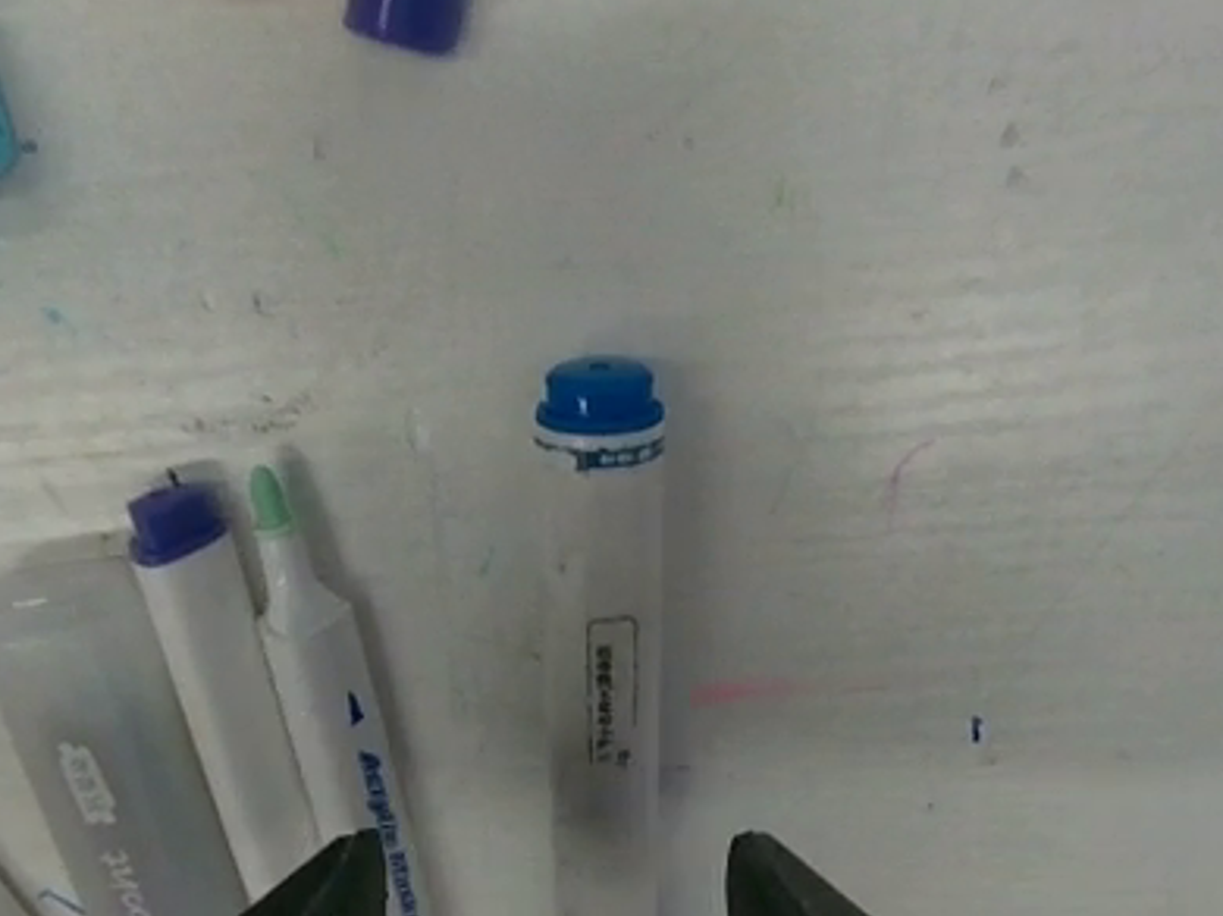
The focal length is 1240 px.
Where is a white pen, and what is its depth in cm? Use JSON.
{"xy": [597, 434], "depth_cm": 13.9}
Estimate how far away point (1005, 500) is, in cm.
15.6
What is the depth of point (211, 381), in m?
0.15
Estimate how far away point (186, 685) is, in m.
0.16
